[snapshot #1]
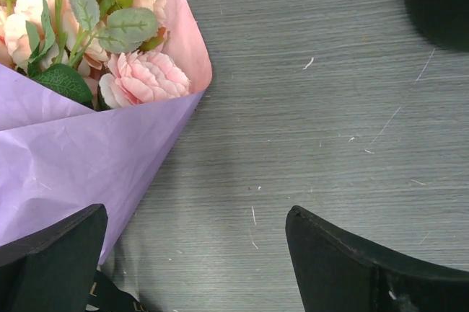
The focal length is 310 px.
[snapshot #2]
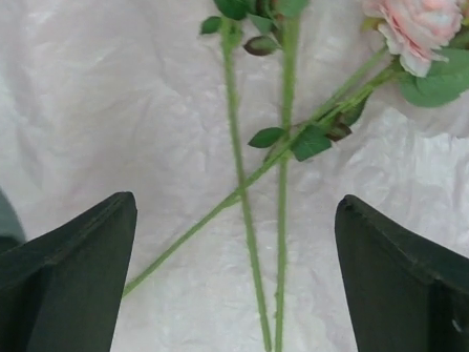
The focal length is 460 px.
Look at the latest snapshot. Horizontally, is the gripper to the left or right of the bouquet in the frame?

left

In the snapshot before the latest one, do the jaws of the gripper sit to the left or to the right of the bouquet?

right

